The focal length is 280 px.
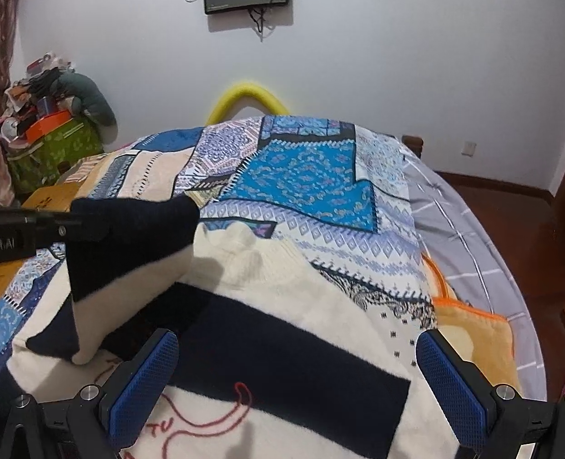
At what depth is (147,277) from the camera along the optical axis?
211mm

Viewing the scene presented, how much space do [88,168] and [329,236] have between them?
3.233ft

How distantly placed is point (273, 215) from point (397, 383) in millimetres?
266

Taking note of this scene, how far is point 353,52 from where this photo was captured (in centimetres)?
114.9

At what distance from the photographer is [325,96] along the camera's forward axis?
1321 mm

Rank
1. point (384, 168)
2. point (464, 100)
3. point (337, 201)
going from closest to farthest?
1. point (337, 201)
2. point (384, 168)
3. point (464, 100)

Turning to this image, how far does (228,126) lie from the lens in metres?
0.688

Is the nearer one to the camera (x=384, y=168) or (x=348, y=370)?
(x=348, y=370)

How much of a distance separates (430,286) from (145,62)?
1649 mm

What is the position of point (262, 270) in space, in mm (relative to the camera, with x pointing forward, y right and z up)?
(285, -21, -42)

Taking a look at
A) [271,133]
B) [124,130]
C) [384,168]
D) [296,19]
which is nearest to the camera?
[384,168]

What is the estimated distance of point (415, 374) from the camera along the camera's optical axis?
23.9 cm

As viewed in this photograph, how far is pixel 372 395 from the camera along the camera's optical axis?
210mm

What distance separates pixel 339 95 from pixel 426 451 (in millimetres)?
1455

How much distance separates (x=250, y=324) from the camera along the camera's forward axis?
0.244 meters

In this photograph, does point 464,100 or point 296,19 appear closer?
point 296,19

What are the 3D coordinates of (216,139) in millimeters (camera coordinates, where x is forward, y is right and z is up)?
(650, -162, 220)

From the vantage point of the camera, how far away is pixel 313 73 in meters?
1.248

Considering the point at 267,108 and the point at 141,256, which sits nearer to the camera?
the point at 141,256

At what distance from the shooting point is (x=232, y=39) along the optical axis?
3.784ft

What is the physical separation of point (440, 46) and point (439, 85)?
22.7cm

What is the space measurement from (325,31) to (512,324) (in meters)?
1.367

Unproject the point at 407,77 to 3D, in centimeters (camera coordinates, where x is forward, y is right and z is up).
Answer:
(118.5, 62.2, 79.6)
